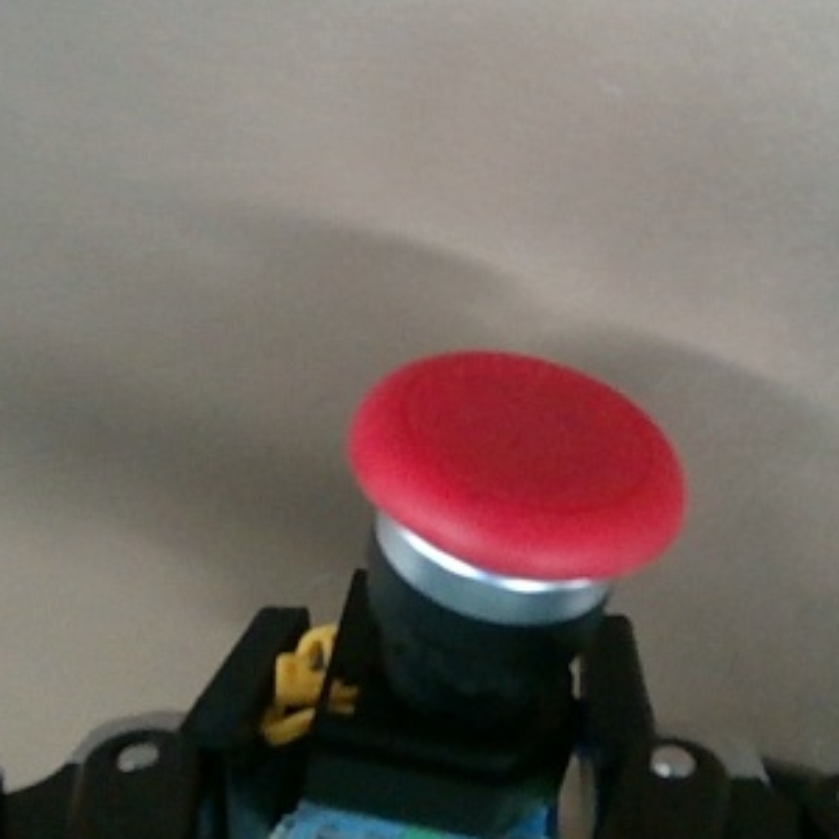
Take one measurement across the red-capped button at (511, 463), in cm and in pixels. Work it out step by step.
Physical span ≈ 4.0 cm
Opposite edges: (367, 401), (675, 533)
Apparent span = √((675 − 367)² + (533 − 401)²) = 335 px
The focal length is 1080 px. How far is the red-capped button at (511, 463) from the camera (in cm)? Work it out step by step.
Distance = focal length × physical span ÷ apparent span = 1080 × 4.0 ÷ 335 = 12.9 cm
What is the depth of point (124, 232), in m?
0.173
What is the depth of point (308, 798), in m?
0.133
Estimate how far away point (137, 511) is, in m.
0.190
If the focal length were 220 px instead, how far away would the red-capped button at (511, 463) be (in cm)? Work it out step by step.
Distance = focal length × physical span ÷ apparent span = 220 × 4.0 ÷ 335 = 2.6 cm
